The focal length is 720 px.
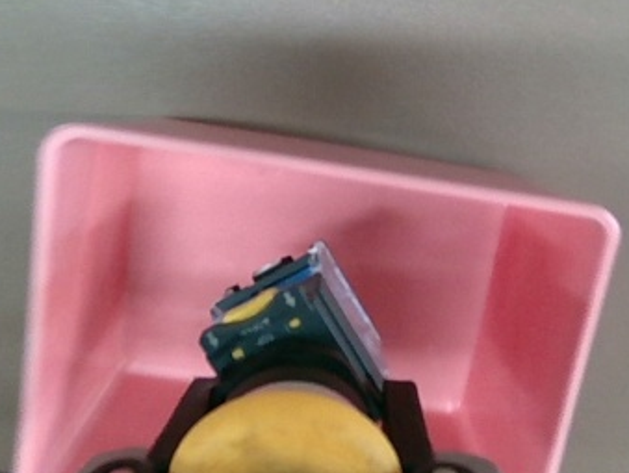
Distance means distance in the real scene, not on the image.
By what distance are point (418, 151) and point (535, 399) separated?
0.087m

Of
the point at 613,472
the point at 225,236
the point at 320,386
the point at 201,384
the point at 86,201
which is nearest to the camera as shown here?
the point at 320,386

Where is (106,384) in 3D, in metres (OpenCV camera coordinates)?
(-0.070, 0.049, 0.253)

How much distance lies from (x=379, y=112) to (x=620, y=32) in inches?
3.36

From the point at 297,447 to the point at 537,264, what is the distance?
12.2cm

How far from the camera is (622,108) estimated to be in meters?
0.236

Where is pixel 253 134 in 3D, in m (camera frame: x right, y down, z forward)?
(-0.019, -0.032, 0.223)

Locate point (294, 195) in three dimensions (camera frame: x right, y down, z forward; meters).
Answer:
(-0.007, -0.014, 0.243)

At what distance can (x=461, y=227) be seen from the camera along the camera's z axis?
247 mm

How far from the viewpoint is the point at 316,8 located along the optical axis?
225mm

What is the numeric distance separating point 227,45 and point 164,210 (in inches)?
2.33

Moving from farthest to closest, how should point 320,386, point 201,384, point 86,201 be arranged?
point 86,201, point 201,384, point 320,386

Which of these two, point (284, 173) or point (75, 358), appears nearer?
point (75, 358)

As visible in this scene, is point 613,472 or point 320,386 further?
point 613,472

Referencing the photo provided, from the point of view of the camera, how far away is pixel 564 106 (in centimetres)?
23.6

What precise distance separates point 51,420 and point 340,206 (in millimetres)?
108

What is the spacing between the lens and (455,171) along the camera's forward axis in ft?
0.699

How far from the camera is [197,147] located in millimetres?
174

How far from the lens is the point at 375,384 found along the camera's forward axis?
160 mm

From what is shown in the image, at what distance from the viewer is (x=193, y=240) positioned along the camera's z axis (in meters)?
0.248

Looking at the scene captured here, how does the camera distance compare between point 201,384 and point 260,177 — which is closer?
point 201,384

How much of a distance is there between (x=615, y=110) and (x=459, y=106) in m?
0.054

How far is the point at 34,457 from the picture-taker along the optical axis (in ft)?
0.644
